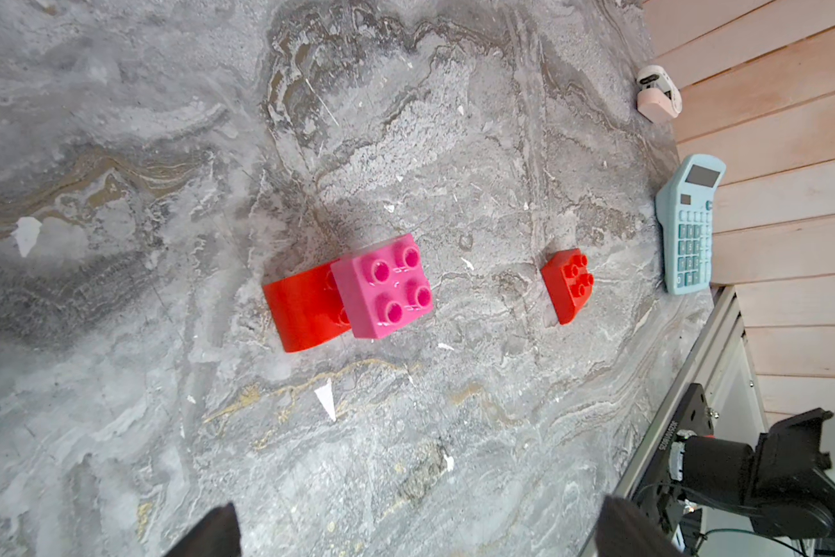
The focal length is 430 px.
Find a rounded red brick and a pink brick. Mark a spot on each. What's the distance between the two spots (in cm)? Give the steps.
Rounded red brick: pixel (301, 313), depth: about 19.0 cm
Pink brick: pixel (381, 286), depth: about 17.0 cm
Difference in the image plane: about 3.9 cm
Depth difference = 19.0 - 17.0 = 2.0 cm
Distance = sqrt(difference in the image plane^2 + depth difference^2) = sqrt(3.9^2 + 2.0^2) = 4.4 cm
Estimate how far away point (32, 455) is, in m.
0.144
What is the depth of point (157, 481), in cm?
16.5
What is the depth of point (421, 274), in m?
0.183
